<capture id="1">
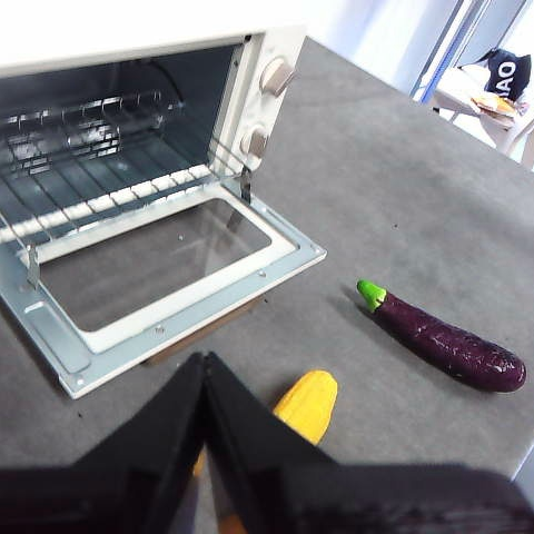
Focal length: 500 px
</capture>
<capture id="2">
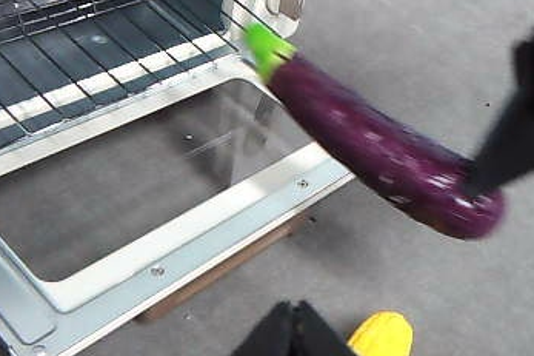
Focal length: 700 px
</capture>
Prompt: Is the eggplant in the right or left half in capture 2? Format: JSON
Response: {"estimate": "right"}

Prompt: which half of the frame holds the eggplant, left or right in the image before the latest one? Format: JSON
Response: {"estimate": "right"}

